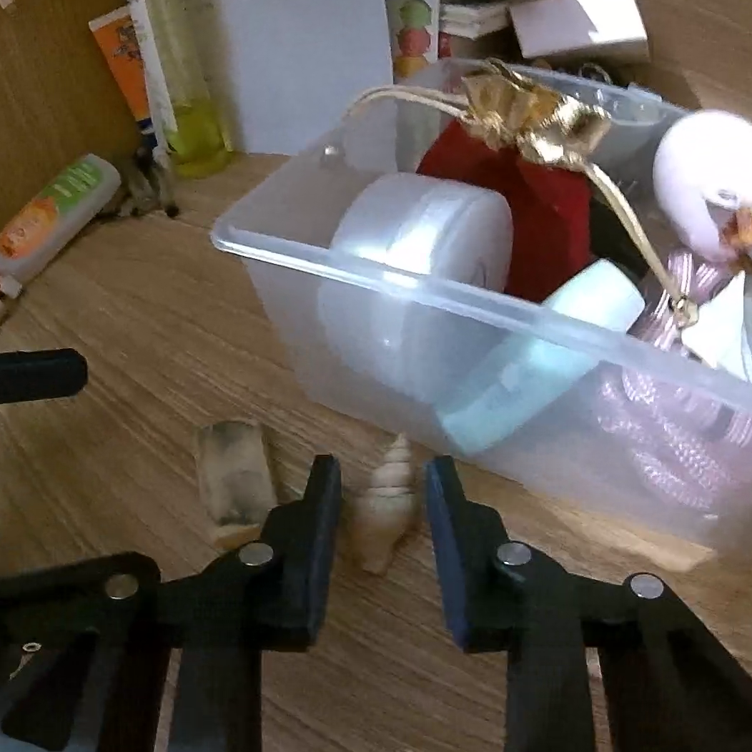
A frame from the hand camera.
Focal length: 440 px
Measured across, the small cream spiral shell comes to 1.9 centimeters.
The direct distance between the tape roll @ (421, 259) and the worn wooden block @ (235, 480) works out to 8.4 centimeters.
